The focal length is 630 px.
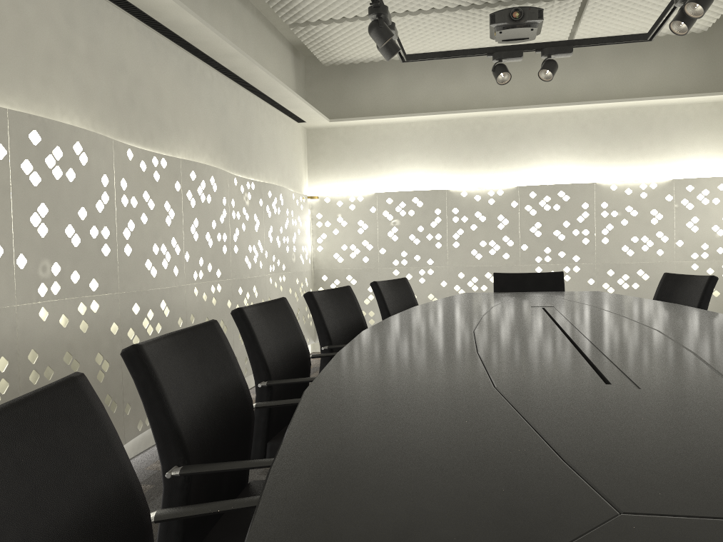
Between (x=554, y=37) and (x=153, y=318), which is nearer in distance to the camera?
(x=153, y=318)

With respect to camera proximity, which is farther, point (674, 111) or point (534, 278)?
point (674, 111)

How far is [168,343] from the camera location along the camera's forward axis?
126cm

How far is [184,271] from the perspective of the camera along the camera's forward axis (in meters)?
3.27

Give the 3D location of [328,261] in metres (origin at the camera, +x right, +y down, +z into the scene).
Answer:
(-0.29, -0.09, 5.56)

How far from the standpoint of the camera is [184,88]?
3439mm

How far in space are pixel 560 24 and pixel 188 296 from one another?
3244 millimetres

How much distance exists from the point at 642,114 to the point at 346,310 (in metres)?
3.67

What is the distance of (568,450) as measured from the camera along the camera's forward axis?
0.78 m

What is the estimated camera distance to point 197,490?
1.17m

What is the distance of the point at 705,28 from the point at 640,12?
28.0 inches

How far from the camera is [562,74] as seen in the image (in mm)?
5264

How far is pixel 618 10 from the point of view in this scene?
430 cm

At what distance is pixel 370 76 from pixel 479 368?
4681 millimetres

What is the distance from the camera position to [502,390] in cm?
111

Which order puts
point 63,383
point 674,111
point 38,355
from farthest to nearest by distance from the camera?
1. point 674,111
2. point 38,355
3. point 63,383

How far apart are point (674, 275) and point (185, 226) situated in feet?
8.23

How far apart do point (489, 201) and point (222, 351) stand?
4.28m

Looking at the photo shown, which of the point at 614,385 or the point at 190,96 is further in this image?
the point at 190,96

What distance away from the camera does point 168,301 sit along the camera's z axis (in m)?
3.07

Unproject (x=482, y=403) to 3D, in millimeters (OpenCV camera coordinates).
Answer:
(197, 215, 1028)

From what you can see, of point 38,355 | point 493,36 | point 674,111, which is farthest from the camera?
point 674,111

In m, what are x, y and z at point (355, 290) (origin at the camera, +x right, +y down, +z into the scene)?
(-0.05, 0.17, 5.53)
